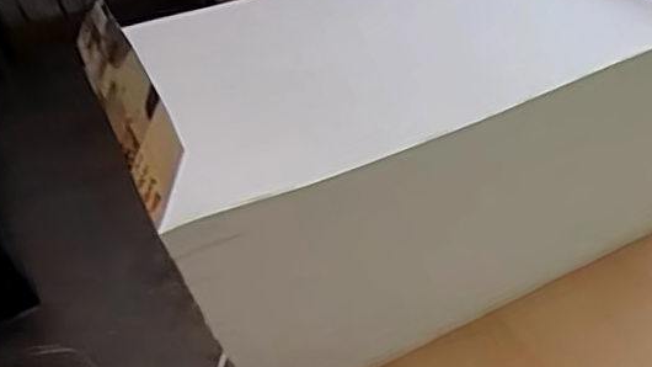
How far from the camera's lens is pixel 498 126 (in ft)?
1.356

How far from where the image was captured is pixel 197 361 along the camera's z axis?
1.532 meters

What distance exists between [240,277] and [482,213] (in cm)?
17.2

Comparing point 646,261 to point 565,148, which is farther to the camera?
point 646,261

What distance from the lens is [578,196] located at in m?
0.480

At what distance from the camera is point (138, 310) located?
162.0cm

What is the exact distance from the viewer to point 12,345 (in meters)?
1.599

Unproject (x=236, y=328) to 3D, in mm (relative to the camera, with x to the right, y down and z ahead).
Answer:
(-51, 86, 424)

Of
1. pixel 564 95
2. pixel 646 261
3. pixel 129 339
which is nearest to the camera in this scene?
pixel 564 95

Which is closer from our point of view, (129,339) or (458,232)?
(458,232)

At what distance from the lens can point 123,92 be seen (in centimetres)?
45.9

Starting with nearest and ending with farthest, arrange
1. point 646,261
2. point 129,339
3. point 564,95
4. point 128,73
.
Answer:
1. point 564,95
2. point 128,73
3. point 646,261
4. point 129,339

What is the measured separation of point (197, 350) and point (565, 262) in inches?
46.24

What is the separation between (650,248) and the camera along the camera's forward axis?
536 mm

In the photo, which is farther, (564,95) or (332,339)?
(332,339)

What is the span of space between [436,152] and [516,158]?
0.064 m

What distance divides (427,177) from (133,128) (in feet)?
0.569

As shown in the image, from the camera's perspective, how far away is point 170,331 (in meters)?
1.605

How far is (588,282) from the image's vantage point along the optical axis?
0.518m

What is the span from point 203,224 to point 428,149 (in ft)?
0.437

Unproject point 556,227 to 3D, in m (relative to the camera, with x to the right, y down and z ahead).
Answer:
(0.171, 0.032, 0.494)

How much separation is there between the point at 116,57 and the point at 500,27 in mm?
357

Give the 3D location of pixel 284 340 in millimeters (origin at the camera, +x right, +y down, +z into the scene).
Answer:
(-25, 102, 456)
